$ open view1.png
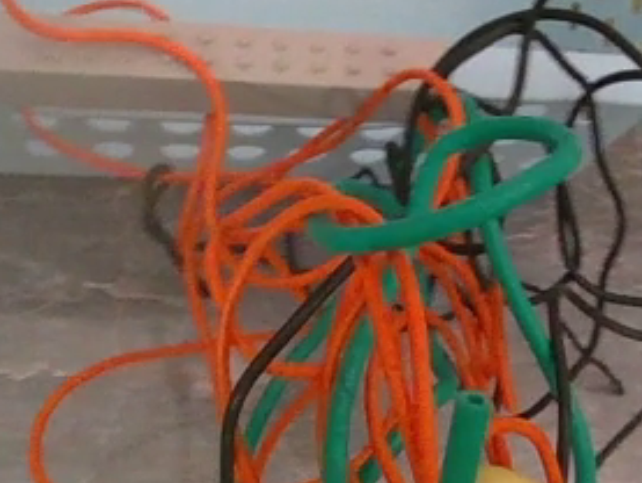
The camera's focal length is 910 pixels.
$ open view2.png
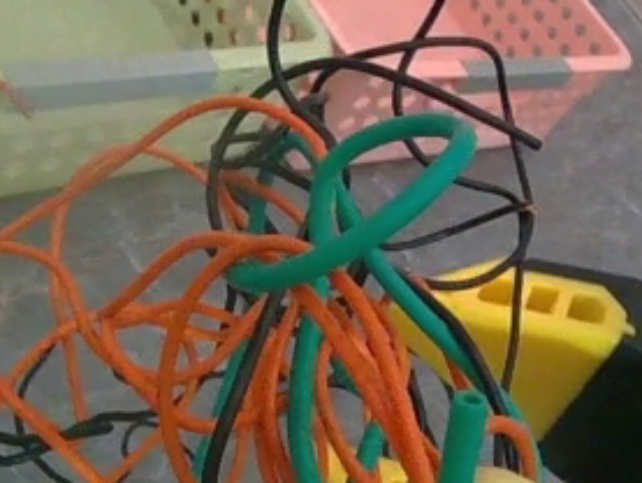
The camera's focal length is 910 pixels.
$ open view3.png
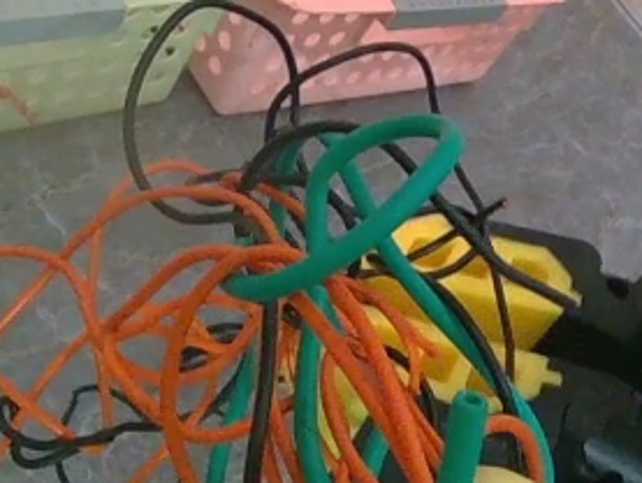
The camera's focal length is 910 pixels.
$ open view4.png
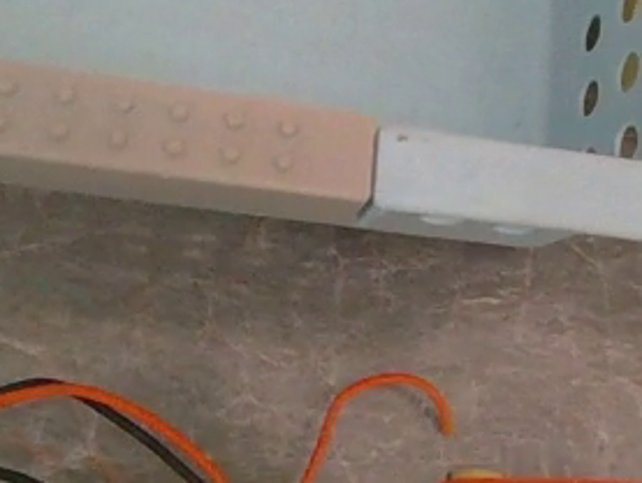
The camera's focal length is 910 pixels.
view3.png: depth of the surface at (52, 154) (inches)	15.3
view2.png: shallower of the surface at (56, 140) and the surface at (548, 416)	surface at (548, 416)
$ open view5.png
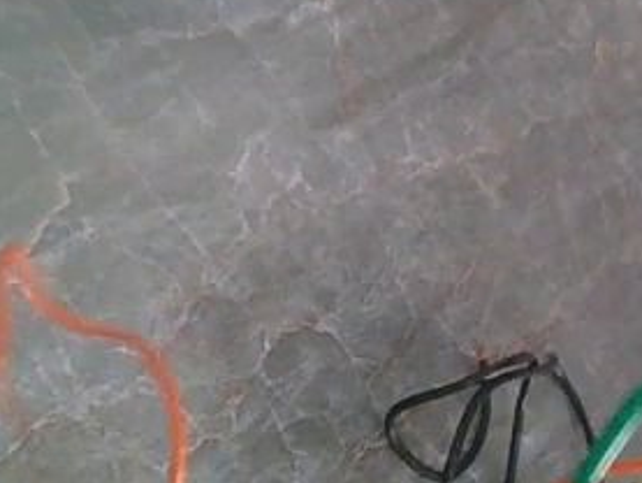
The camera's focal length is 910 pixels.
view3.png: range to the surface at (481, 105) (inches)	21.2
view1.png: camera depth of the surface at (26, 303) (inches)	8.8
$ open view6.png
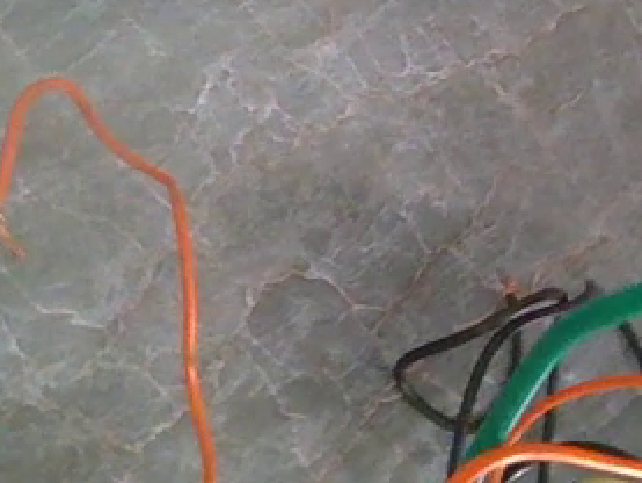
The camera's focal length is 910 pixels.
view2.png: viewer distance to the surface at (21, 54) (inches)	16.8
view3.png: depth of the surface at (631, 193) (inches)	21.7
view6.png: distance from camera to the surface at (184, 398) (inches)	7.5
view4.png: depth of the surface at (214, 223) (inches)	7.6
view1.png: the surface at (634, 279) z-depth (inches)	9.7
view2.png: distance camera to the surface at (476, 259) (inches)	18.7
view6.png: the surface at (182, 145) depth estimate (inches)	7.6
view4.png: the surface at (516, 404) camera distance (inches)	7.7
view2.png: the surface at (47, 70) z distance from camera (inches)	12.4
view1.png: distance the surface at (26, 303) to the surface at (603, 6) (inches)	6.3
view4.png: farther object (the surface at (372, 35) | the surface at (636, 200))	surface at (372, 35)
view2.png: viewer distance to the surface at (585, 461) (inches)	9.9
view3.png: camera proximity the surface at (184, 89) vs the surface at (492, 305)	surface at (492, 305)
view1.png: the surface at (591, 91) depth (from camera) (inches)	6.5
